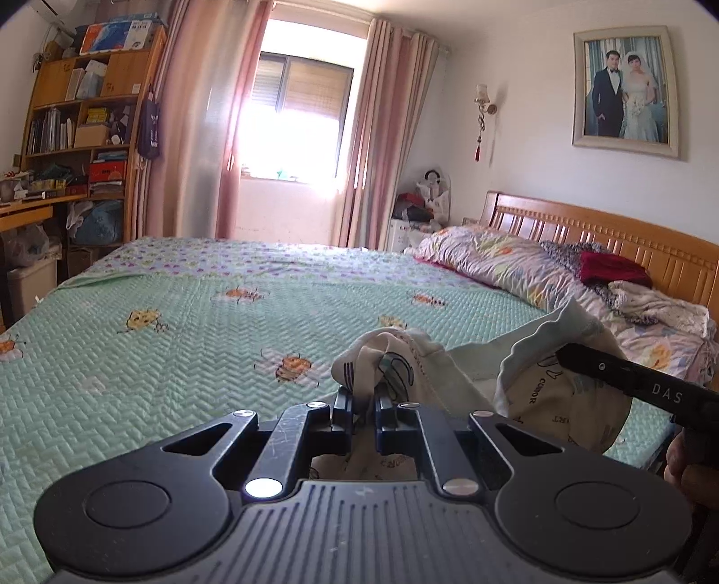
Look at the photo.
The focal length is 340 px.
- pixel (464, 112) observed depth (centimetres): 241
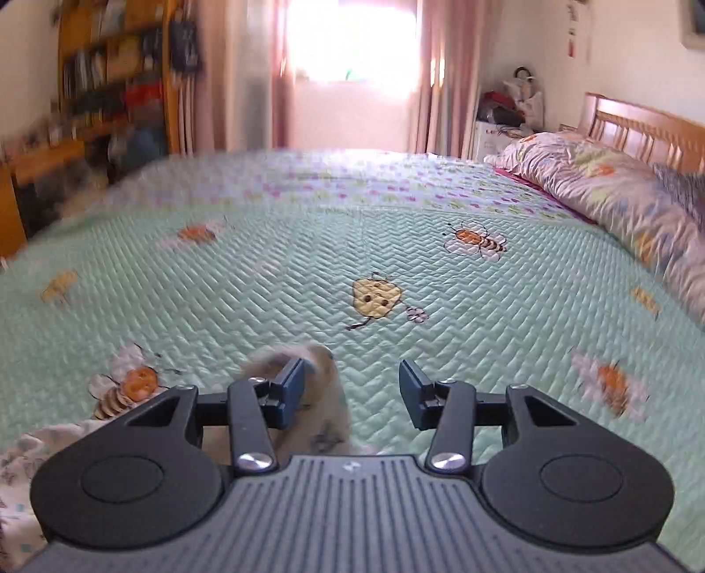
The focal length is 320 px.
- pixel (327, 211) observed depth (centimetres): 79
